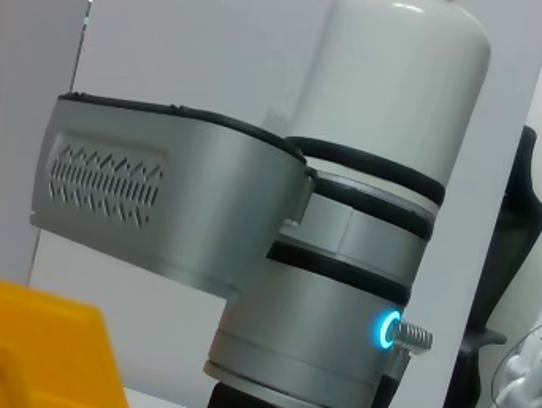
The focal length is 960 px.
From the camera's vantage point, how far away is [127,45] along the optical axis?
883 mm

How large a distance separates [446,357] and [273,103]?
271mm

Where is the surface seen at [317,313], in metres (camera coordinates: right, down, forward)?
(0.016, 0.037, 0.323)

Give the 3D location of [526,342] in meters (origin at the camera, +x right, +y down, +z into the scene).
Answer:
(0.526, 0.286, 2.022)

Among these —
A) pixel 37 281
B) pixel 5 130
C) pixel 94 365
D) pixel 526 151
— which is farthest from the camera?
pixel 526 151

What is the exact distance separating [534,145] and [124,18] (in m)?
1.84

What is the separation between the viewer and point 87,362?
577 mm

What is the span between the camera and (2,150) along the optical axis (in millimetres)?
797

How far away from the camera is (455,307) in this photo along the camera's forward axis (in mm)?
854

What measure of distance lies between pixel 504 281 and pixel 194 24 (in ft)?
5.91

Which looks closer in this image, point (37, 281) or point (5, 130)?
point (5, 130)

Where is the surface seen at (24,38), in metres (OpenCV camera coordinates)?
(-0.201, -0.134, 0.791)

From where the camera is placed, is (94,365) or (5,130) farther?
(5,130)

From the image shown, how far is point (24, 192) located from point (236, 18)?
244 mm

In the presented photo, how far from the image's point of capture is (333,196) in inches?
12.86

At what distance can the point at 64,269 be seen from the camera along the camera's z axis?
2.938 ft

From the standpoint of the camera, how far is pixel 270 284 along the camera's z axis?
327 mm

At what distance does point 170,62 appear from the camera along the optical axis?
2.882ft

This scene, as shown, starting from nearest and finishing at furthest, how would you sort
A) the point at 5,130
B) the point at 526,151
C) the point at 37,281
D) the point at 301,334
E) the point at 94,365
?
the point at 301,334
the point at 94,365
the point at 5,130
the point at 37,281
the point at 526,151

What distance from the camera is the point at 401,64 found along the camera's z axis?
0.34 m

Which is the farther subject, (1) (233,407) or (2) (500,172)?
(2) (500,172)

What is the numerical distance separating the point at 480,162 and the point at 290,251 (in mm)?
554

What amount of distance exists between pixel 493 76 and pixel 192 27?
26.5 centimetres
